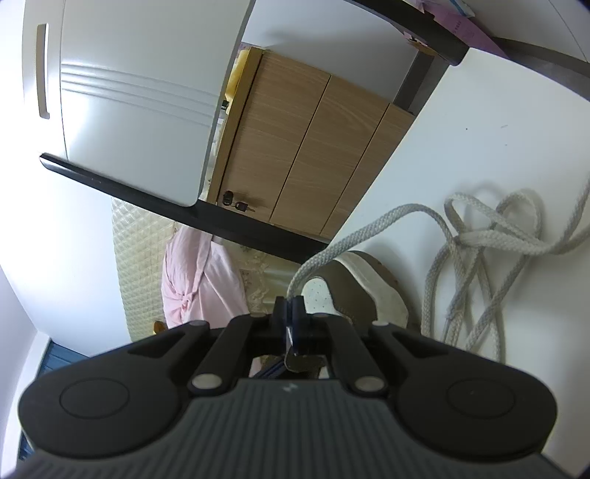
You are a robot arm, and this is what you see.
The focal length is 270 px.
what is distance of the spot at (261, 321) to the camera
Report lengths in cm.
9.8 cm

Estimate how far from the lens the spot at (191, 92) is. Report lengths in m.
0.234 m

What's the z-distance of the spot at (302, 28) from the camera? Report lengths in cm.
76.2 cm

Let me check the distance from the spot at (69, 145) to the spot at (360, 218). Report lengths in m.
0.411 m

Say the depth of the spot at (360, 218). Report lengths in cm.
29.7 cm

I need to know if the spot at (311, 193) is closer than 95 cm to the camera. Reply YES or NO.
YES

